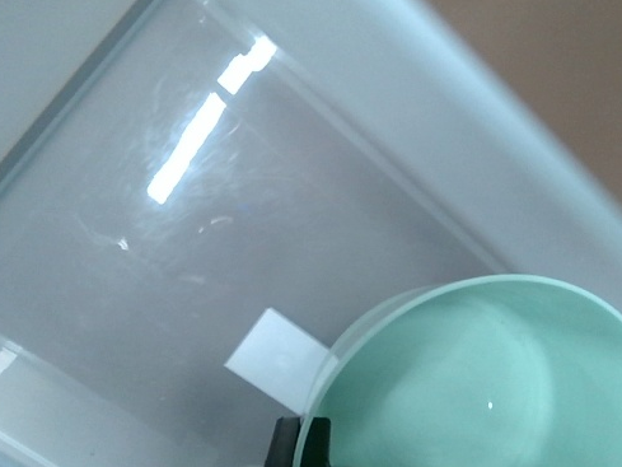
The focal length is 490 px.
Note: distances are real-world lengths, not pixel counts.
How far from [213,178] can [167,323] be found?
70 millimetres

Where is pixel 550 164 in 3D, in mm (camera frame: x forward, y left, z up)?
(243, -120, 34)

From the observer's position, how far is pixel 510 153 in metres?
0.24

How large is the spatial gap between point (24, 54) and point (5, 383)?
0.472ft

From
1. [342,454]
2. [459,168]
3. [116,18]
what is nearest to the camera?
[342,454]

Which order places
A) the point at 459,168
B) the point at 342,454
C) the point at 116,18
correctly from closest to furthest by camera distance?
the point at 342,454, the point at 116,18, the point at 459,168

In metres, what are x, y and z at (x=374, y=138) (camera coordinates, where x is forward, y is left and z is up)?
(0.232, -0.030, 0.044)

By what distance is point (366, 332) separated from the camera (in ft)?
0.49

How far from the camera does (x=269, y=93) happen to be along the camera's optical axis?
225 mm

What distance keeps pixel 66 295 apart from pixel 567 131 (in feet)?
0.82

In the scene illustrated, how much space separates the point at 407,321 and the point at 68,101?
0.559ft

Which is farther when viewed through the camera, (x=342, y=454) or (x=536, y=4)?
(x=536, y=4)

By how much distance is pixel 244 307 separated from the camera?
9.07 inches

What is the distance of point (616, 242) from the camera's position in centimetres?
25.0

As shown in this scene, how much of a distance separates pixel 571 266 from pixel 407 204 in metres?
0.10

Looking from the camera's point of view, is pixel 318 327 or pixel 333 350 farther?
pixel 318 327

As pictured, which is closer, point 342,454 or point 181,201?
point 342,454

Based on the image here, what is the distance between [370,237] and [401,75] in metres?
0.08

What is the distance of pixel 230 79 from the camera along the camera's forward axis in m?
0.22

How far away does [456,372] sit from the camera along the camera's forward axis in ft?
0.64

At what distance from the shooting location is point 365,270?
235 mm

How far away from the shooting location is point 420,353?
0.19 meters

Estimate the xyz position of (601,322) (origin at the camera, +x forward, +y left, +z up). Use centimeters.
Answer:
(15.7, -9.6, -2.9)
